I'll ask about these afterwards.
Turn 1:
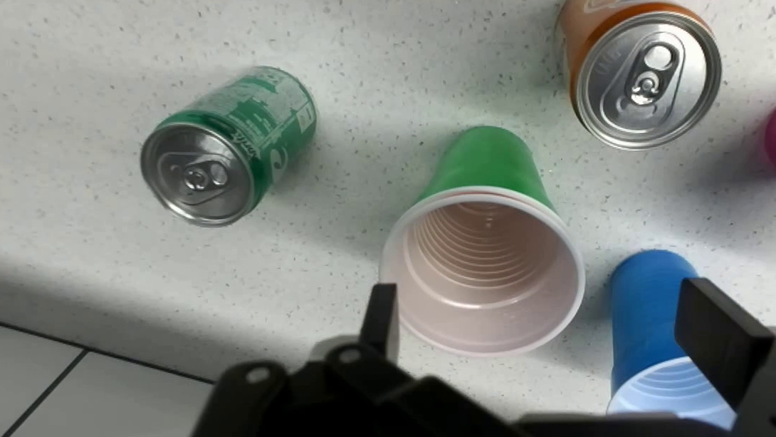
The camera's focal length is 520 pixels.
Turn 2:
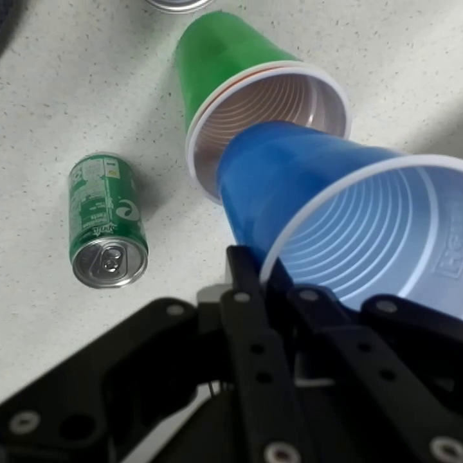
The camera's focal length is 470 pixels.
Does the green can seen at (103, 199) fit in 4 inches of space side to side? yep
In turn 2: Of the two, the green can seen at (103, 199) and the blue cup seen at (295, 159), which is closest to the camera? the blue cup
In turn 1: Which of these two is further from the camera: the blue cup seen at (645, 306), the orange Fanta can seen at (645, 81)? the blue cup
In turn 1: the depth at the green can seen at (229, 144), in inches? roughly 9.5 inches
